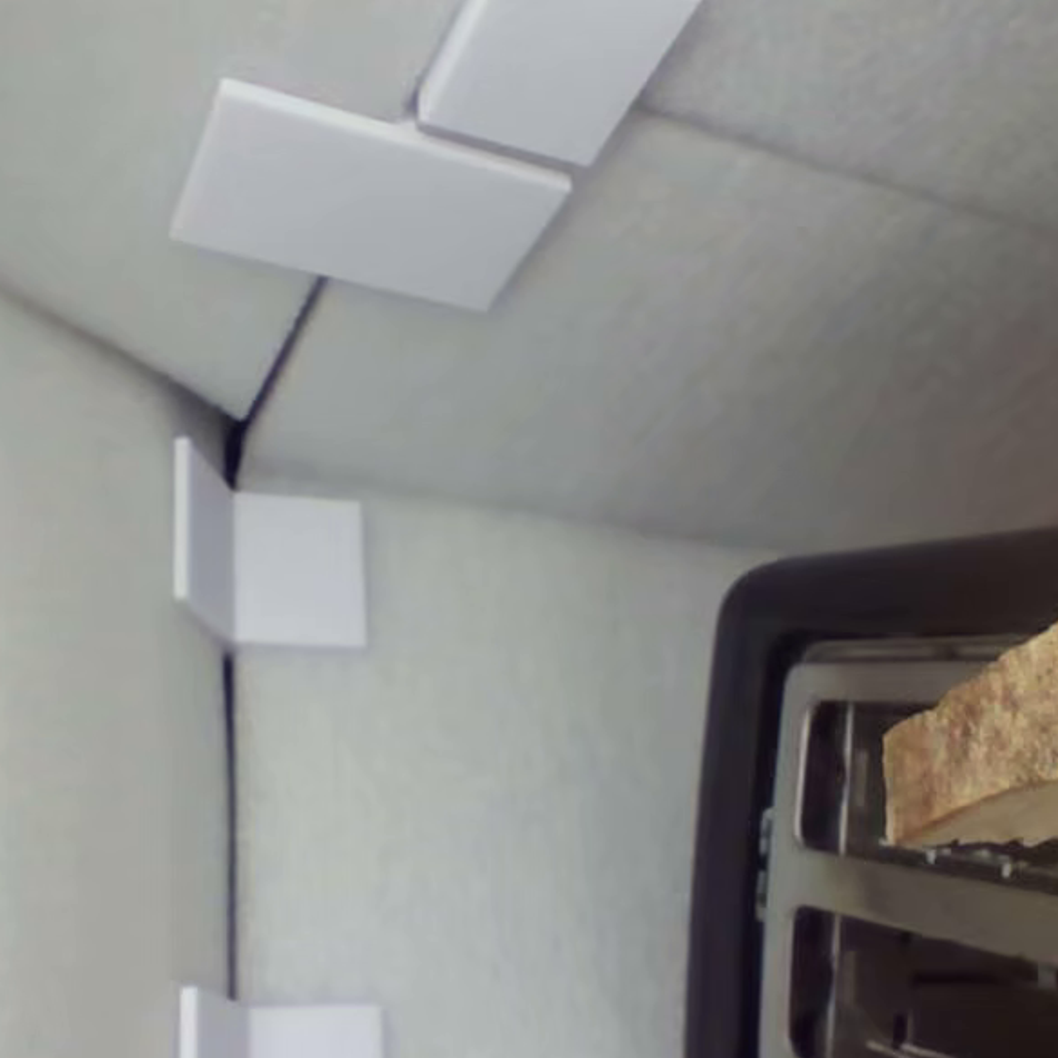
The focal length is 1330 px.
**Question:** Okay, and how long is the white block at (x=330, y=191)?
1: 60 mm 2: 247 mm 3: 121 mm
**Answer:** 3

